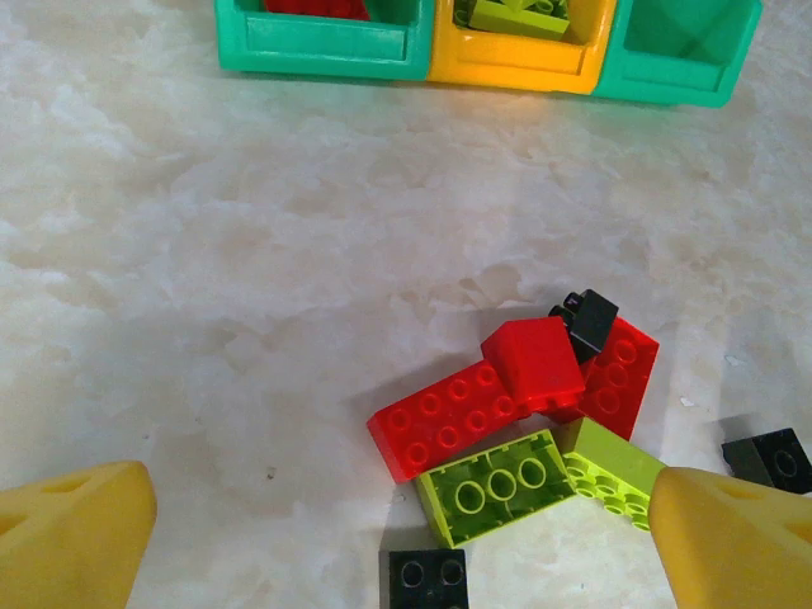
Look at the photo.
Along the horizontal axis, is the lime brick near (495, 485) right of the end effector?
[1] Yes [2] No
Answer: [1] Yes
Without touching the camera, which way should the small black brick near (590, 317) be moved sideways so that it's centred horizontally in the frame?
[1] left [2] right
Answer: [1] left
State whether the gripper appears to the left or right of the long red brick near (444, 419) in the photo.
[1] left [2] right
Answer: [1] left
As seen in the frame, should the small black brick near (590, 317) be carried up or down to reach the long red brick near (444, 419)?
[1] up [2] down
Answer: [2] down
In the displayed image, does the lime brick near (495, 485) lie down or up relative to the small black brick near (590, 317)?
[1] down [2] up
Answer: [1] down
